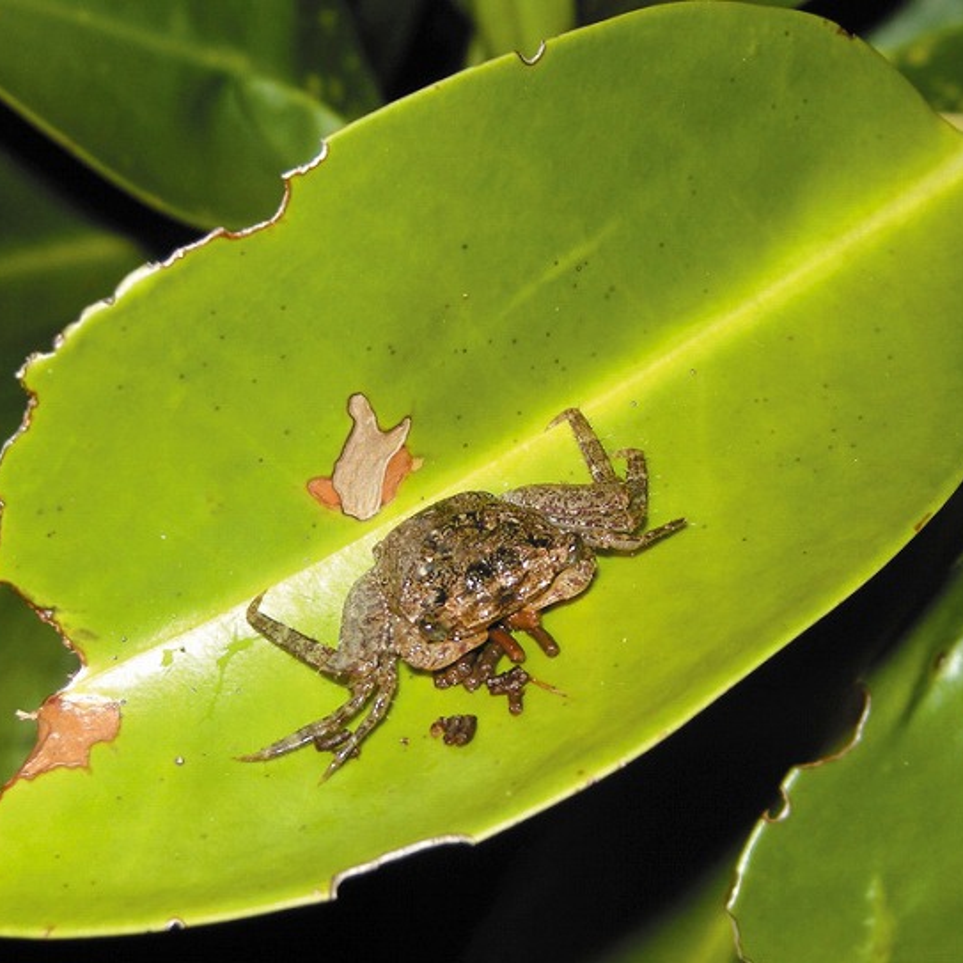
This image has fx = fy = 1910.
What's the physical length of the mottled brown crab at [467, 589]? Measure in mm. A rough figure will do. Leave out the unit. 50
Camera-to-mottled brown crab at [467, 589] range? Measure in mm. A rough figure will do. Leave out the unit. 203
